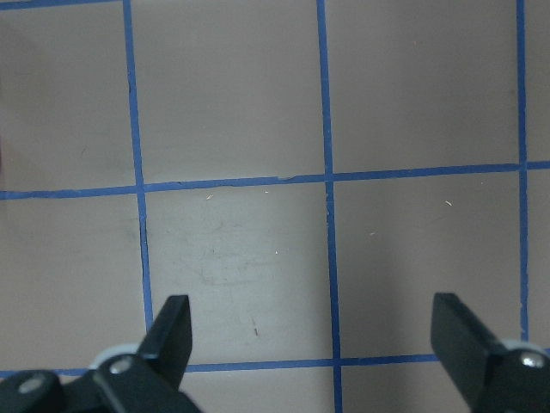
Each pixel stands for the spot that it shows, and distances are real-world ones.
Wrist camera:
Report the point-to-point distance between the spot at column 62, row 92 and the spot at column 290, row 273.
14.4 inches
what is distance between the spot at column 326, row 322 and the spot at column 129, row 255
10.5 inches
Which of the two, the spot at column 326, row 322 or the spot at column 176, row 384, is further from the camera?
The spot at column 326, row 322
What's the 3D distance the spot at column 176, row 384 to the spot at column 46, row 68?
20.1 inches
